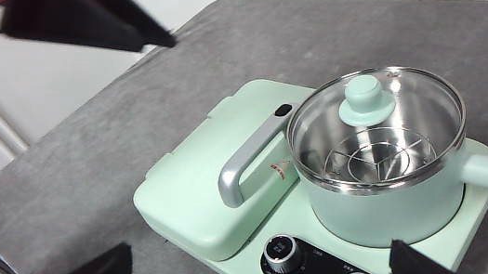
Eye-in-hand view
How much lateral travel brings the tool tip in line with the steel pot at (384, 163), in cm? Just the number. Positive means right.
+11.2

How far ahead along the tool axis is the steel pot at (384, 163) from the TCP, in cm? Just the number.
24.6

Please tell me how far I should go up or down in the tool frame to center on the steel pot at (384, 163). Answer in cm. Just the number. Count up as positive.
-7.2

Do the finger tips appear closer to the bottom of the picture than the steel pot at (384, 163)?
yes

